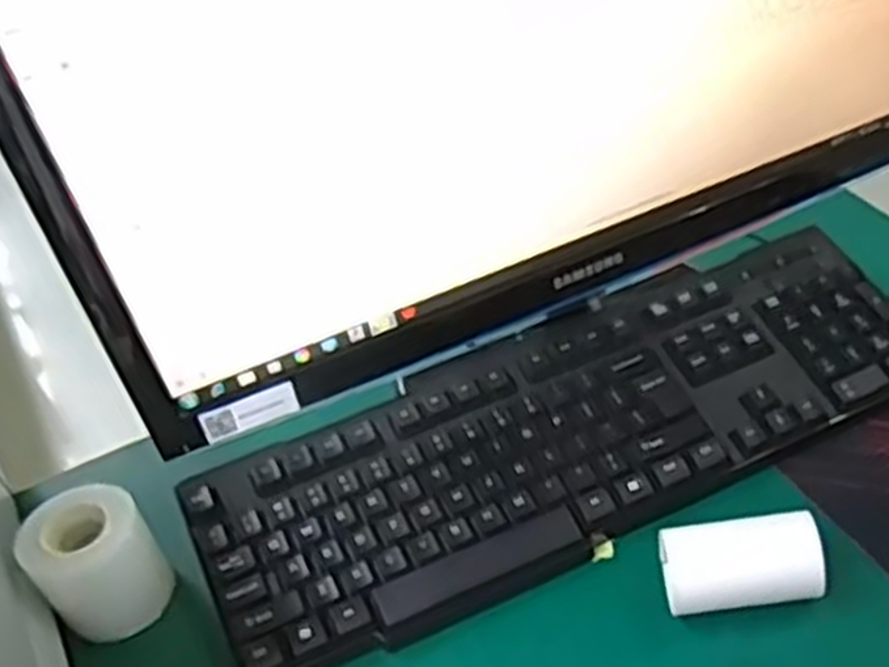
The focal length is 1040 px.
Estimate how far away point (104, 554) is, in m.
0.545
